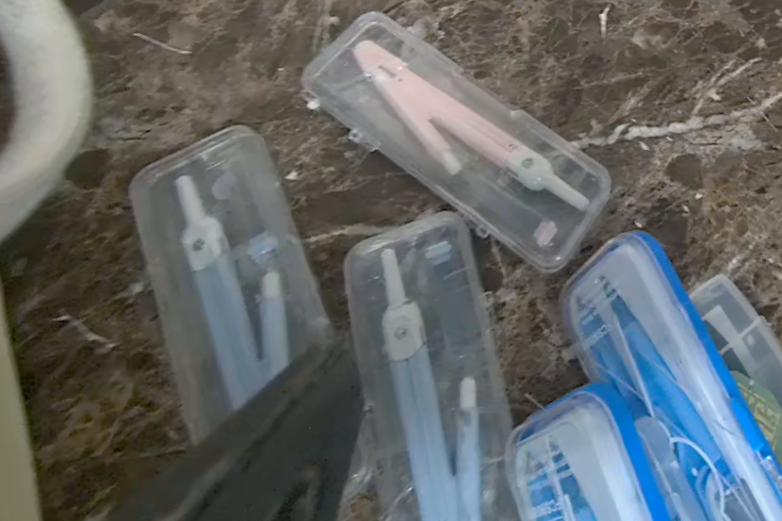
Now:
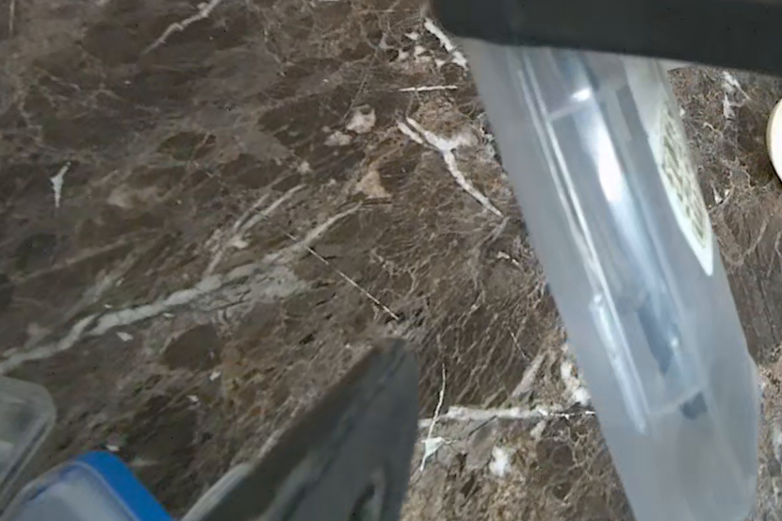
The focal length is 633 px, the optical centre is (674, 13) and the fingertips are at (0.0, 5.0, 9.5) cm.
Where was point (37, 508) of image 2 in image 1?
[615, 257]
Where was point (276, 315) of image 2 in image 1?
[739, 163]
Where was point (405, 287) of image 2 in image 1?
out of view
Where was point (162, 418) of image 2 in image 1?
[667, 215]
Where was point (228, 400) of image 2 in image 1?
[707, 219]
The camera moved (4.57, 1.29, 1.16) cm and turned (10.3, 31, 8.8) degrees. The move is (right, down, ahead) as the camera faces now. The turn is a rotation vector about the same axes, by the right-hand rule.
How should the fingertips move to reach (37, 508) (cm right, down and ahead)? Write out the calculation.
Match in image 1: (615, 257)
Lens distortion: small
With the camera's turn undone = (615, 257) rotated by (-10.3, -31, -8.8) degrees = (247, 519)
Parallax in x = 247 - 37 = 210 px
Pixels from centre = 247 - 674 = -427 px
Depth = (focal length * move right - pixels from centre * move ahead) / parallax = (633 * 4.57 - (-427) * 1.16) / 210 = (2892.81 - (-495.32)) / 210 = 3388.13 / 210 = 16.1 cm
Right of the camera ~ -16.3 cm
Down from the camera ~ 11.8 cm
From the fingertips = (right, down, depth) - fingertips = (-16.3, 11.8, 16.1) - (0.0, 5.0, 9.5) = (-16.3, 6.8, 6.6) cm
Is that point where the fingertips would close? no
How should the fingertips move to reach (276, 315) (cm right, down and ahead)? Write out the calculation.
Match in image 1: (739, 163)
Lens distortion: small
With the camera's turn undone = (739, 163) rotated by (-10.3, -31, -8.8) degrees = (407, 328)
Parallax in x = 407 - 276 = 131 px
Pixels from centre = 407 - 674 = -267 px
Depth = (focal length * move right - pixels from centre * move ahead) / parallax = (633 * 4.57 - (-267) * 1.16) / 131 = (2892.81 - (-309.72)) / 131 = 3202.53 / 131 = 24.4 cm
Right of the camera ~ -15.3 cm
Down from the camera ~ 10.9 cm
From the fingertips = (right, down, depth) - fingertips = (-15.3, 10.9, 24.4) - (0.0, 5.0, 9.5) = (-15.3, 5.9, 14.9) cm
Is that point where the fingertips would close? no
